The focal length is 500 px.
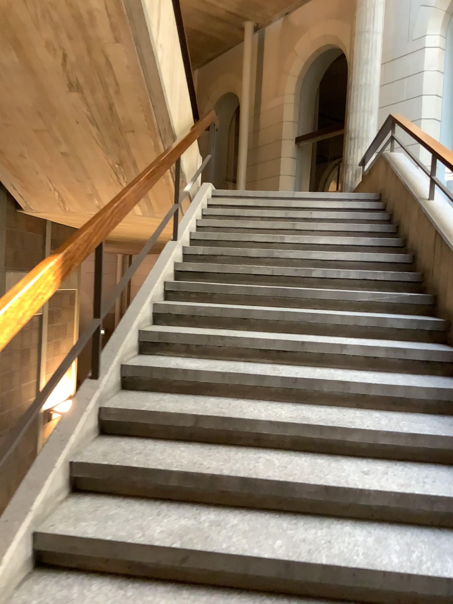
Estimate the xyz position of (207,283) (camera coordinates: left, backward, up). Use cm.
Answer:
(14, -387, 9)

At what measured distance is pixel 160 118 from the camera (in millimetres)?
4555

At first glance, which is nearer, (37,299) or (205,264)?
(37,299)

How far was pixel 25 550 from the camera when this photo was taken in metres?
1.80

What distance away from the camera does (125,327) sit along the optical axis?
297 cm

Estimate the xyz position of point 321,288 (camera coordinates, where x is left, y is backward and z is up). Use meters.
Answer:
(-0.71, -3.71, 0.06)

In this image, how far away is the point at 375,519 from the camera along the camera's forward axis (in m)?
2.03

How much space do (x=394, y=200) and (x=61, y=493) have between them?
3.99 meters

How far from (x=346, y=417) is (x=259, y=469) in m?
0.57

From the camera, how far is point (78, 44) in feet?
12.9

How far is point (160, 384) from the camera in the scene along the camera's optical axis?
278 centimetres

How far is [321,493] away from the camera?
2.04 metres

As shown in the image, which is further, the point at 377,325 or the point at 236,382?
the point at 377,325

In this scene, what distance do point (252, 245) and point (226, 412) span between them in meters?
2.24

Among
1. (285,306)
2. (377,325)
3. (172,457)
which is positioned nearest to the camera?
(172,457)

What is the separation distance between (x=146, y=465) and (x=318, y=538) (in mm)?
758

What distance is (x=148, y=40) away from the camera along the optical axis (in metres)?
4.02

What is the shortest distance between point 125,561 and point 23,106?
4.10 m

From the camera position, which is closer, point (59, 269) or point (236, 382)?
point (59, 269)

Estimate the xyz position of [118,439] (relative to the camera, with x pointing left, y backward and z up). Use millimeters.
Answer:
(518, -2414, -691)

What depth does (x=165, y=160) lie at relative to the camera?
3406 mm

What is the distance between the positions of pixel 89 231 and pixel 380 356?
1796 millimetres

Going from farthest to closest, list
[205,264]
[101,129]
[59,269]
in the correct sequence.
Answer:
[101,129], [205,264], [59,269]
